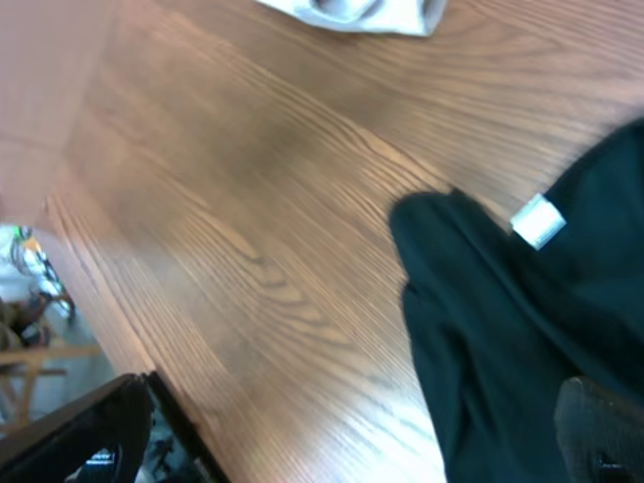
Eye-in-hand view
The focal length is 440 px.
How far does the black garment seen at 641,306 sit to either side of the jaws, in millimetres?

Right: 168 millimetres.

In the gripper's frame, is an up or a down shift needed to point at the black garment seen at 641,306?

Down.

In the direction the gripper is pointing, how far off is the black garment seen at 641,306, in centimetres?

About 14.3 centimetres.

